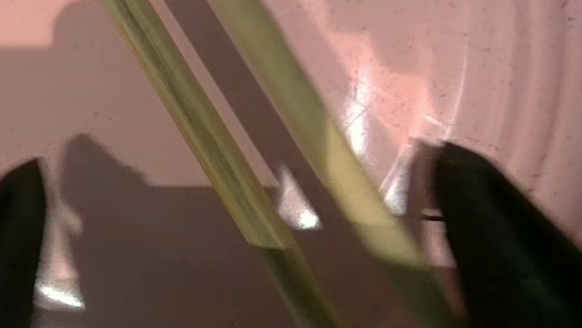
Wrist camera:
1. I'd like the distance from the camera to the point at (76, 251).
Depth: 141 mm.
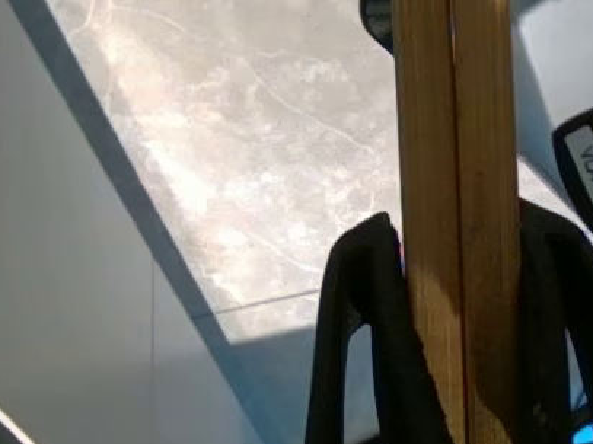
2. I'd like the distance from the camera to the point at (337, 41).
Depth: 901 mm.
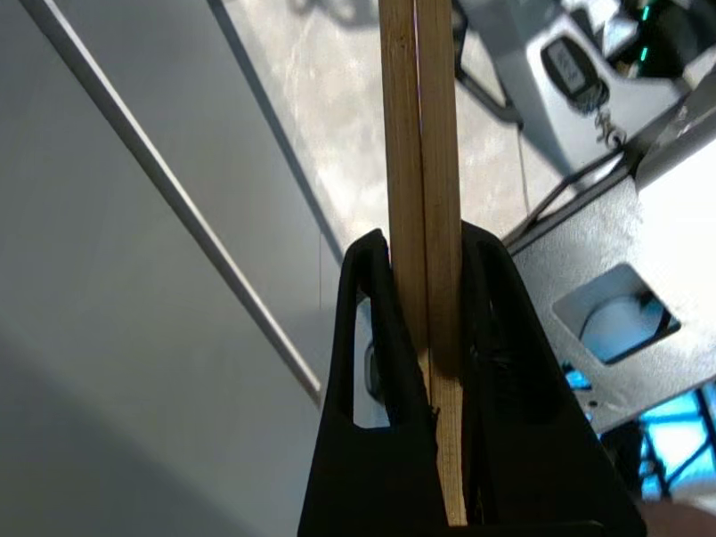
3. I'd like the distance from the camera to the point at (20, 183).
Depth: 334 mm.
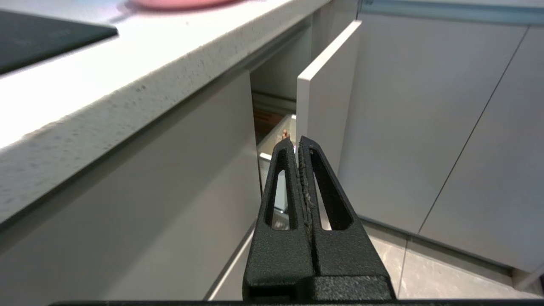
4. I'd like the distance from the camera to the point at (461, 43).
Depth: 549 mm.
